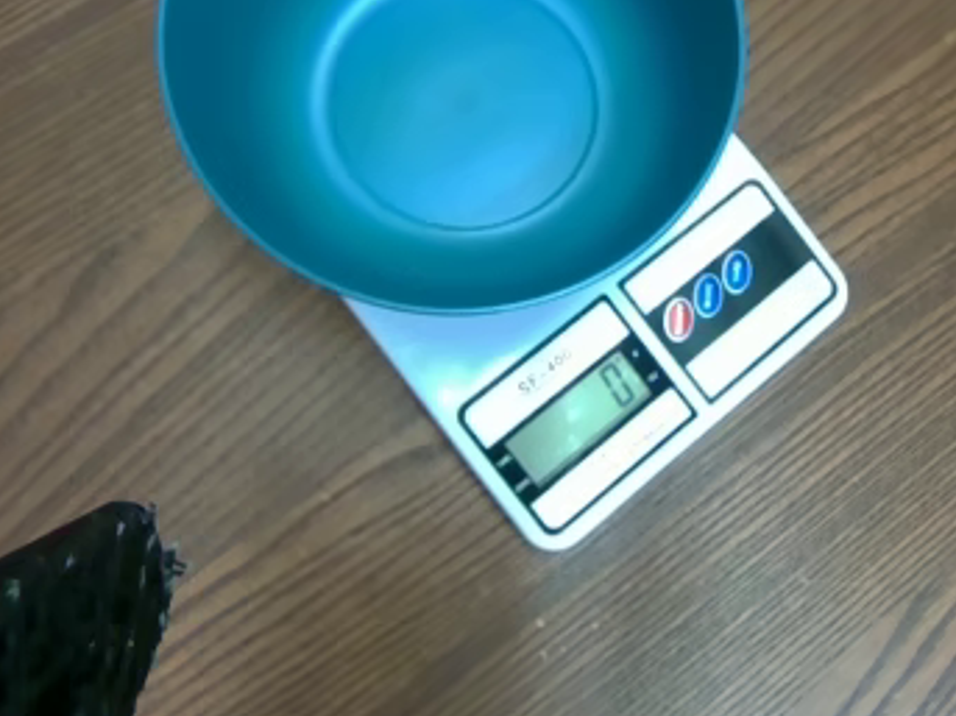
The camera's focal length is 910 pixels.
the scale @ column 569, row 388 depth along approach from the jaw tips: 193 mm
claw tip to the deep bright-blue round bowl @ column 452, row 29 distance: 262 mm
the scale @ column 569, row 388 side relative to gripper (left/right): left
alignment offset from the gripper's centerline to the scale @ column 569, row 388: 13 mm to the left and 117 mm down
